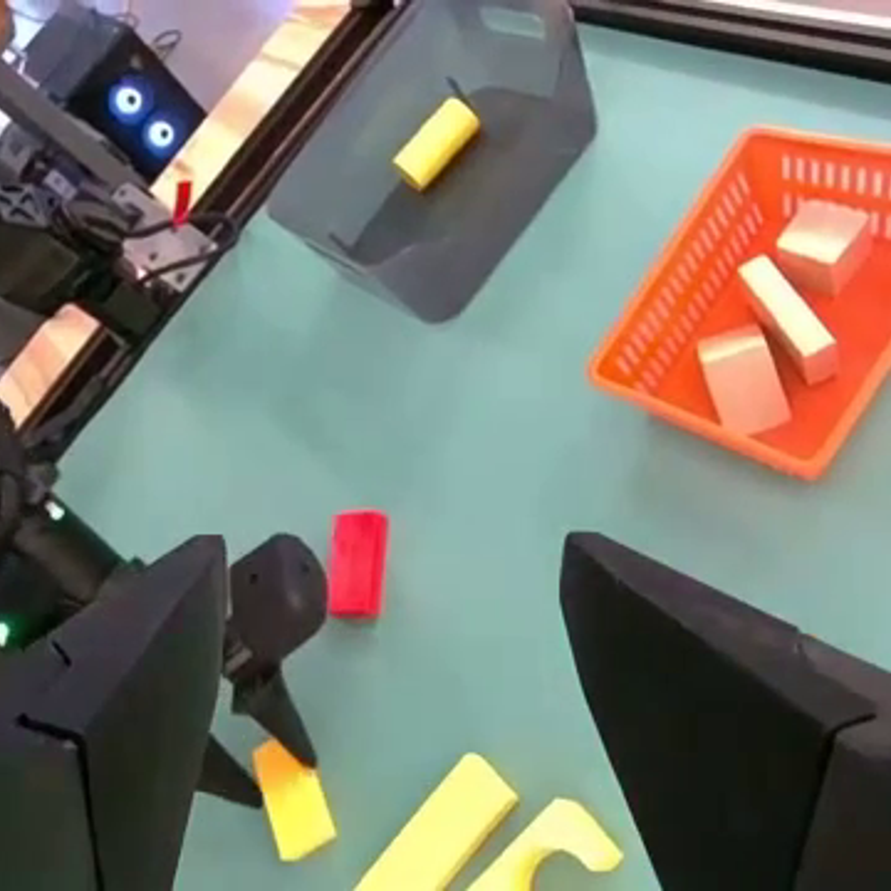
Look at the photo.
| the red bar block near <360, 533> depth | 48 cm |
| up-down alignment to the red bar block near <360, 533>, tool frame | down: 16 cm |
